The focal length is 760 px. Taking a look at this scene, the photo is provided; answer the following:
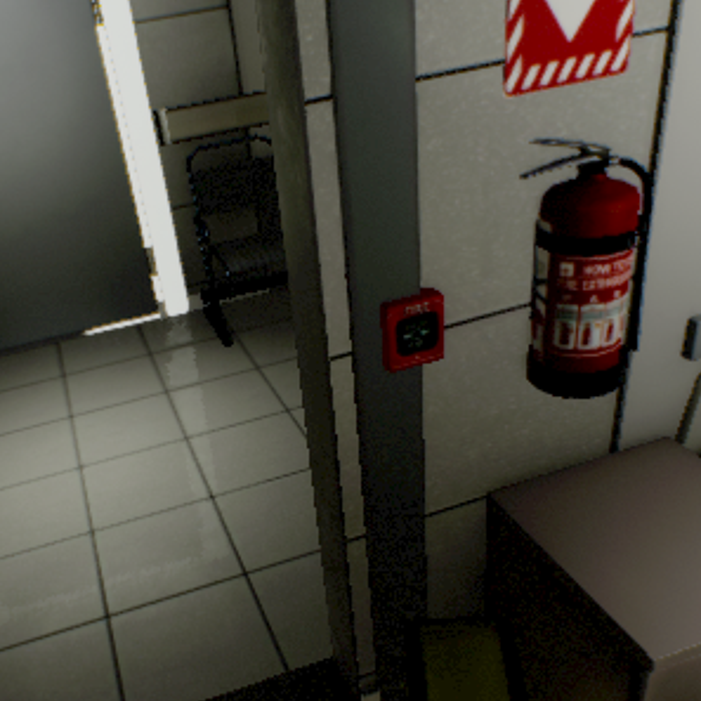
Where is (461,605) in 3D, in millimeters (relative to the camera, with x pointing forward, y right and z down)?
(2027, 292, 701)

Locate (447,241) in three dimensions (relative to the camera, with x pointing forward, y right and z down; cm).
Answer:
(156, 18, -20)

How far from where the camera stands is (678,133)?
1656 millimetres

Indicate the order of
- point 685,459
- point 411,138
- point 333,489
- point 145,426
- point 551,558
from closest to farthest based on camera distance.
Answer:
1. point 411,138
2. point 551,558
3. point 333,489
4. point 685,459
5. point 145,426

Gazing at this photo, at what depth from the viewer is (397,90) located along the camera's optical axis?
1380 millimetres

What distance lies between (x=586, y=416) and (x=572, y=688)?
0.64 meters

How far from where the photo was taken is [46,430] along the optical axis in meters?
3.58

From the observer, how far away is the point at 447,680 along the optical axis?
1.59 m

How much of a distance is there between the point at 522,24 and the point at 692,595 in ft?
3.62

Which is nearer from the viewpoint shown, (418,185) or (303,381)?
(418,185)

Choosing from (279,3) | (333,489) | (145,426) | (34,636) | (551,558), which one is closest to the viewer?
(279,3)

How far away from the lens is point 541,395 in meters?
1.83

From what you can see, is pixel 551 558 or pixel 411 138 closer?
pixel 411 138

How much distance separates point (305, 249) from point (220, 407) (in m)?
2.29

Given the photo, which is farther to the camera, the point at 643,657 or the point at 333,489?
the point at 333,489

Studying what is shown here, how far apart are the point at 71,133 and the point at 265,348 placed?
5.14 ft

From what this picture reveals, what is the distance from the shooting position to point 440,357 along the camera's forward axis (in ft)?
5.27

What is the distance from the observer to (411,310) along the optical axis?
153 cm

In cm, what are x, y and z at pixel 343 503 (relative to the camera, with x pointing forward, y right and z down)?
(173, -2, 36)

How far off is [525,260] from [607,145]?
263mm

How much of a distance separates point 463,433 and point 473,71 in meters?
0.76

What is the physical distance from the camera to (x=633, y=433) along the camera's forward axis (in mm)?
1974

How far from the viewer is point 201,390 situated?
3.83 meters
